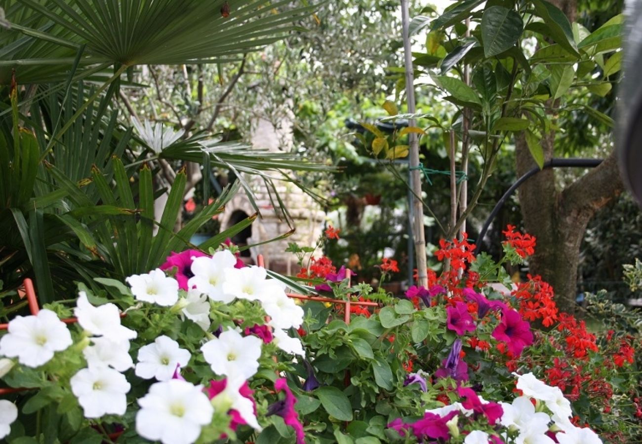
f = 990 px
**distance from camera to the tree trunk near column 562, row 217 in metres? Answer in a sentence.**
That's 3.87 m.

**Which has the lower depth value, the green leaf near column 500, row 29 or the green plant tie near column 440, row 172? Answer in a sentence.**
It looks like the green leaf is nearer.

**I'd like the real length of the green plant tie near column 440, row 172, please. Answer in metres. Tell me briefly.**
0.17 m.

